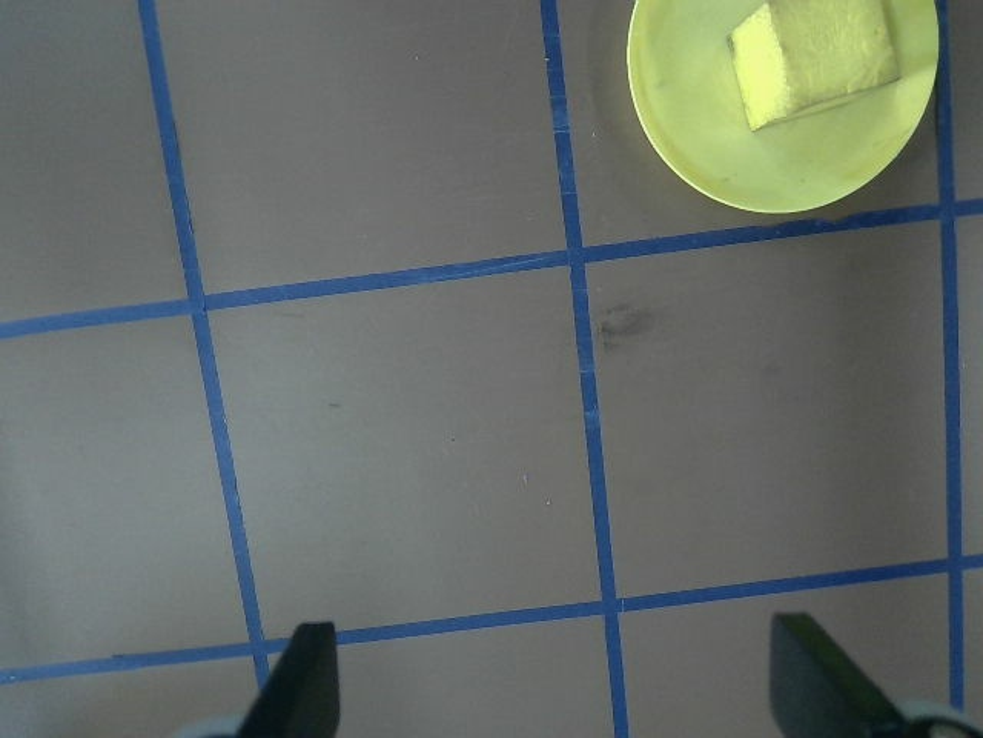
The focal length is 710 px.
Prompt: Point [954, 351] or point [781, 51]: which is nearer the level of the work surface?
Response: Point [954, 351].

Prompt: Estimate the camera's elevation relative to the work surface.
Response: 45.4 cm.

